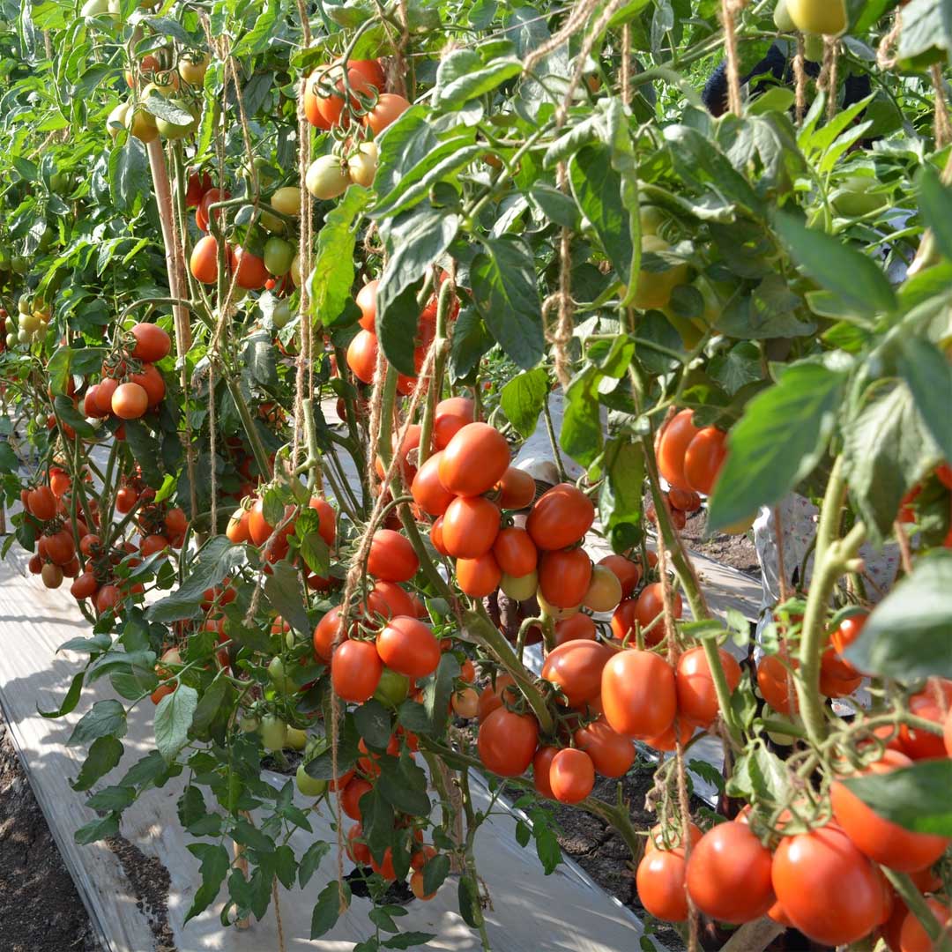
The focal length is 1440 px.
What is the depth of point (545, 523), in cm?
111.7
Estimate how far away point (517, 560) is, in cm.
111.2
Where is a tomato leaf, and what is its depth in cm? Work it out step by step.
Position in the image: (776, 442)
Edge pixels: (713, 531), (828, 368)
Size in pixels = √((828 − 713)² + (531 − 368)²) = 199 px
Physical size ≈ 8.4 cm
Depth = focal length × physical size ÷ size in pixels = 1440 × 8.4 ÷ 199 = 60.8 cm
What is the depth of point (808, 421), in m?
0.619
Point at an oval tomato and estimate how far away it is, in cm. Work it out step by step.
Position in the image: (730, 873)
Edge pixels: (722, 823), (739, 923)
Size in pixels = √((739 − 722)² + (923 − 823)²) = 101 px
Physical size ≈ 5.8 cm
Depth = focal length × physical size ÷ size in pixels = 1440 × 5.8 ÷ 101 = 82.7 cm
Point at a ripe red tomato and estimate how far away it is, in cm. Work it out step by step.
Position in the image: (828, 887)
Edge pixels: (790, 836), (864, 935)
Size in pixels = √((864 − 790)² + (935 − 836)²) = 124 px
Physical size ≈ 6.6 cm
Depth = focal length × physical size ÷ size in pixels = 1440 × 6.6 ÷ 124 = 76.6 cm
